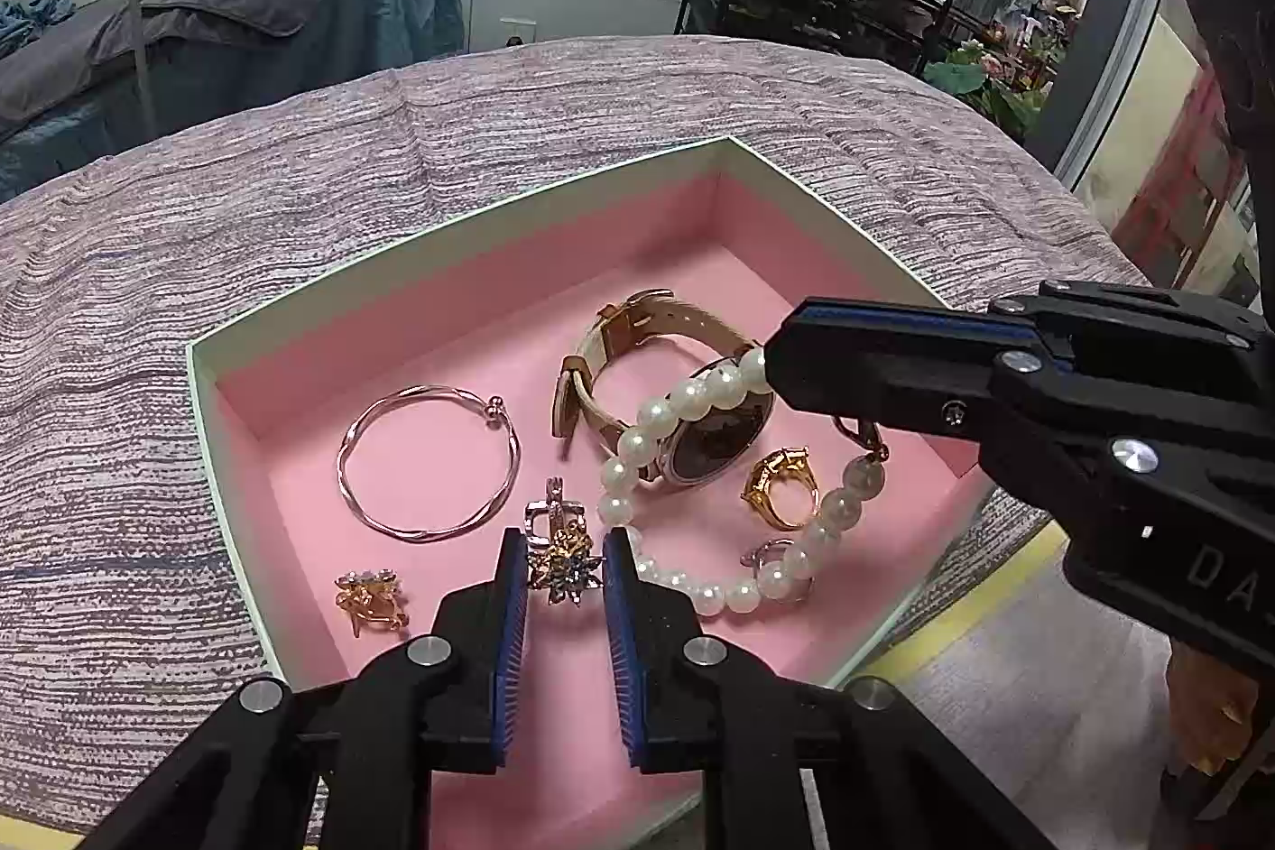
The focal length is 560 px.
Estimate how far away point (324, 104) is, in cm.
29.9
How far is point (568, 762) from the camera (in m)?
0.12
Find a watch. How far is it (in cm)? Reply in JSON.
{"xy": [721, 423], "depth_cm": 14.3}
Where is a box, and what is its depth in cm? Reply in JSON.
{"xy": [480, 305], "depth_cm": 17.6}
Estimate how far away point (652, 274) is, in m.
0.21
